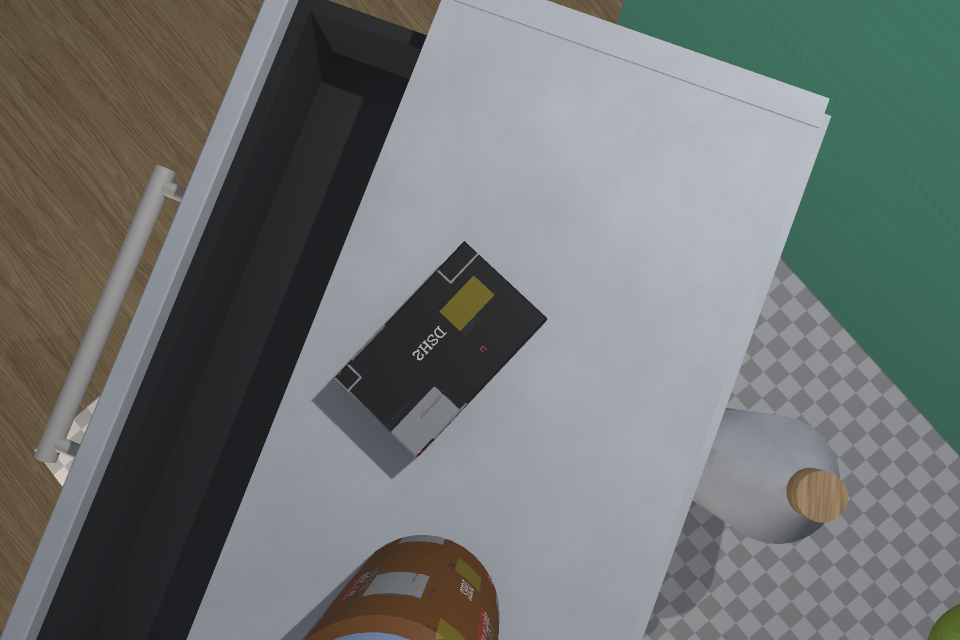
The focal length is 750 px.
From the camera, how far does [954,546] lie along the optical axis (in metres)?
0.73

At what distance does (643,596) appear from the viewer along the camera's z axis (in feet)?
1.10

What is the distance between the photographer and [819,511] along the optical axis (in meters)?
0.44

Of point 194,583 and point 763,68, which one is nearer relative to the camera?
point 194,583

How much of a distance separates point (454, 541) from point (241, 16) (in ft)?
5.51

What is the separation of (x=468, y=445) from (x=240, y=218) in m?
0.18

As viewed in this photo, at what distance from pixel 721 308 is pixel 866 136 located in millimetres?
509

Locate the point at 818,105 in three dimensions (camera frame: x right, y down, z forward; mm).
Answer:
(156, -99, 348)

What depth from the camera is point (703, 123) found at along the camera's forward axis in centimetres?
35.0

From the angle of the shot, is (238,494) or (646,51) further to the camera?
(238,494)

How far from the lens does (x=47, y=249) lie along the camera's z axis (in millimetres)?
1698

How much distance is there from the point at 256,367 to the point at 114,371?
79 mm

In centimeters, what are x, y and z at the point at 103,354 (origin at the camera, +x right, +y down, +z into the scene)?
(-83.6, 7.7, 167.4)

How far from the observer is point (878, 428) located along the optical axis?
746mm

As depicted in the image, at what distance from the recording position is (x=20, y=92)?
1730mm

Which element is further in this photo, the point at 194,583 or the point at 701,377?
the point at 194,583

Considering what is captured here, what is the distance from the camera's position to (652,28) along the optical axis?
94.6 centimetres
